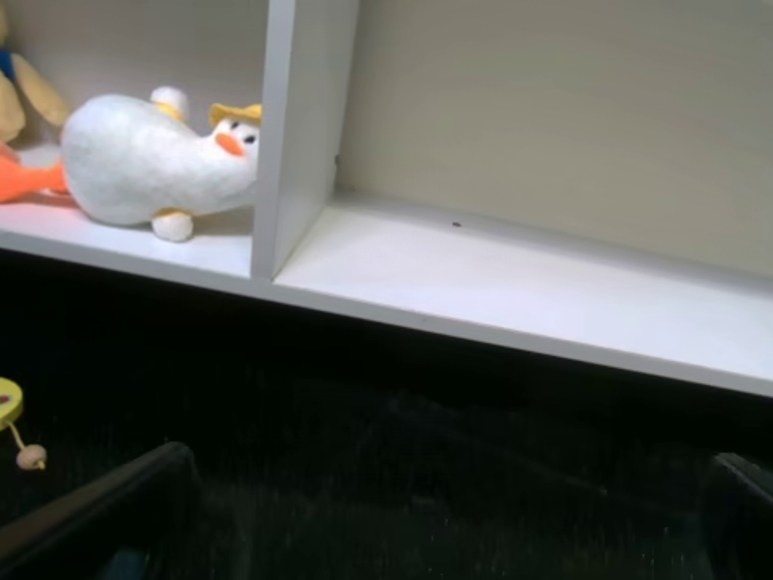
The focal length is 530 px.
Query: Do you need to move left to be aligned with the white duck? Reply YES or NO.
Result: YES.
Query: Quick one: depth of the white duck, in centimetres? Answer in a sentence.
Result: The white duck has a depth from the camera of 29 centimetres.
